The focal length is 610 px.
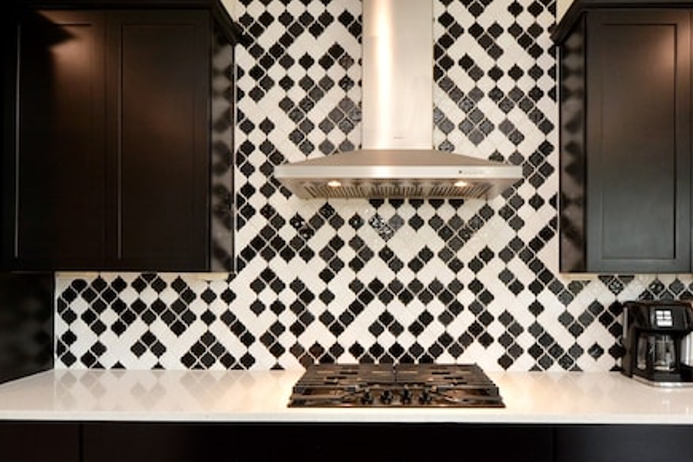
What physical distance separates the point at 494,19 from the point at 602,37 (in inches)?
21.4

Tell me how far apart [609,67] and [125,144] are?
1.88 metres

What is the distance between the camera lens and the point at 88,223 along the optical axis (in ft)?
7.98

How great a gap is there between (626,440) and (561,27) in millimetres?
1661

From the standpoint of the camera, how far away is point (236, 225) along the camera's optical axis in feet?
9.02

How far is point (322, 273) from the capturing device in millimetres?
2699

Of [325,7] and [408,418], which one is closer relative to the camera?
[408,418]

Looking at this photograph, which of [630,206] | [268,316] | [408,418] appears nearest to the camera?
[408,418]

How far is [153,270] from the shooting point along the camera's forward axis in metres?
2.42

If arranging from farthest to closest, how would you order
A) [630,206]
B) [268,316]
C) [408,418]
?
[268,316] → [630,206] → [408,418]

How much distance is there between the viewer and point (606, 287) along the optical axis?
2.61m

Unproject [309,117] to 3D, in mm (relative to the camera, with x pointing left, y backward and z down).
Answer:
(159, -2744, -499)

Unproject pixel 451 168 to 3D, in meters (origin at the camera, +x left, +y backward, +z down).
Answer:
(-0.36, -2.11, -0.22)

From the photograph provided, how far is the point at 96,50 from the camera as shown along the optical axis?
2453 millimetres

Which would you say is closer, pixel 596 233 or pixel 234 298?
pixel 596 233

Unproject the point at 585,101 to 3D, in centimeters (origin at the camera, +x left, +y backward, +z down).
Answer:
(-92, -233, -50)

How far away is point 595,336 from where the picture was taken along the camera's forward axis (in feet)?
8.53

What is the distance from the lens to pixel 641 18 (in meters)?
2.31

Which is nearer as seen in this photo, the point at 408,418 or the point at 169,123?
the point at 408,418

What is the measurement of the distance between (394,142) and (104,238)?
118 centimetres

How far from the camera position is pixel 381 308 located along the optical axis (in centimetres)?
267

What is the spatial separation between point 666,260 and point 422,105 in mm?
1104

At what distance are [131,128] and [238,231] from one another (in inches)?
24.2
